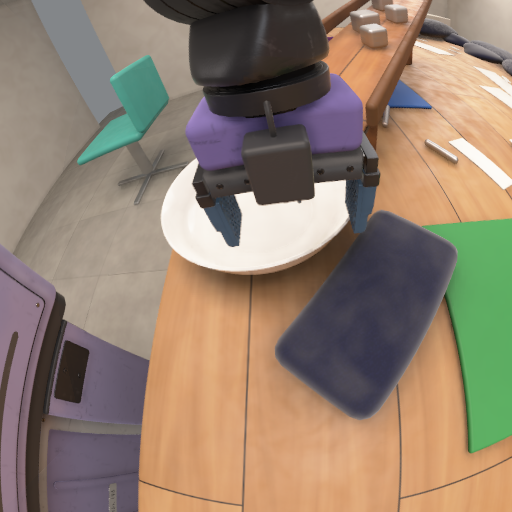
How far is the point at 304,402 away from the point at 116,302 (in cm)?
134.6

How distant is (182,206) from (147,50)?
373.2cm

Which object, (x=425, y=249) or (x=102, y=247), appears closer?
(x=425, y=249)

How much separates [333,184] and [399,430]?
0.286 m

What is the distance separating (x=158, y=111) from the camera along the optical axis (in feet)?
4.758

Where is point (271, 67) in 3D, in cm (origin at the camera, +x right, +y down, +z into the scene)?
(0.6, -7.6, 8.3)

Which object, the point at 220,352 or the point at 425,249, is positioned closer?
the point at 425,249

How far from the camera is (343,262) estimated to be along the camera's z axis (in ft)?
0.756

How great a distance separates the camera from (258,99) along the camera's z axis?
0.097 meters

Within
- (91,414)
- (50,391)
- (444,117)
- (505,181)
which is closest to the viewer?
(50,391)

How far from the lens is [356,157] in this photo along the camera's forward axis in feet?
0.419

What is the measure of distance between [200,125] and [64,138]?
4296mm

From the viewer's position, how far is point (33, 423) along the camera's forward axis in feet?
0.505

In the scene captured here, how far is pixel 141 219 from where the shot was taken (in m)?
1.604

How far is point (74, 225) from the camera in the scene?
1848 mm

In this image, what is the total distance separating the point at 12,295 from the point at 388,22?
822mm

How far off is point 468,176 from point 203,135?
1.350 feet

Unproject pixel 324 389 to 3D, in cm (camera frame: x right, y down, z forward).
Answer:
(5.4, 10.4, 17.5)

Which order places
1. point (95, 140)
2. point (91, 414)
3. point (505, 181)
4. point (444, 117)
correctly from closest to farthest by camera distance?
point (91, 414) → point (505, 181) → point (444, 117) → point (95, 140)

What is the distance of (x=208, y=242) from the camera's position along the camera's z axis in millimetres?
309

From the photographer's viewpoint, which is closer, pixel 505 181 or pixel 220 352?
pixel 220 352

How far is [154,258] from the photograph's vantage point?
1.369 m

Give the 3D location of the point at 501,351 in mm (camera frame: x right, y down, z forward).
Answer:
(247, 96, 157)
